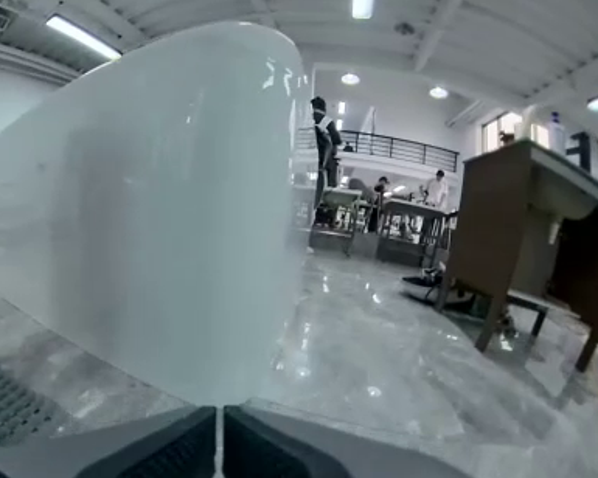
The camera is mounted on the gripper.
farther from viewpoint pixel (87, 402) vs pixel (368, 384)	pixel (368, 384)
pixel (368, 384) to pixel (87, 402) straight line (inches)	22.0
pixel (67, 340) observed depth (inches)	13.0
